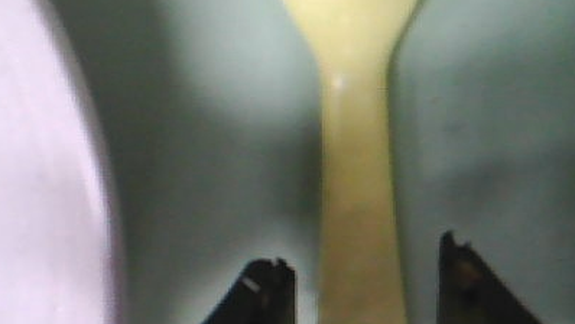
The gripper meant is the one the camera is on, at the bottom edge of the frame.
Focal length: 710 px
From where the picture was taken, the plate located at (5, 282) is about 141 millimetres away.
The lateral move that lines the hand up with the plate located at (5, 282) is 71 millimetres left.
